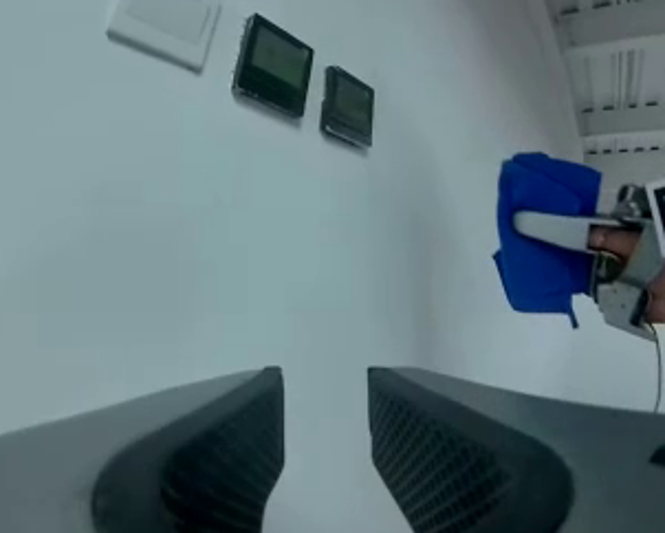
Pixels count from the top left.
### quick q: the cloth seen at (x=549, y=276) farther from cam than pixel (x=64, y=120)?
yep

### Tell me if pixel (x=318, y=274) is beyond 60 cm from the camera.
nope

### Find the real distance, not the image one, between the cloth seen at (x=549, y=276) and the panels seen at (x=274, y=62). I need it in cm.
about 34.1 cm

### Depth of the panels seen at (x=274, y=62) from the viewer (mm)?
about 289 mm

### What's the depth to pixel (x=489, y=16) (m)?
about 0.798 m

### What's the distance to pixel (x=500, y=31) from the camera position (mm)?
about 877 mm

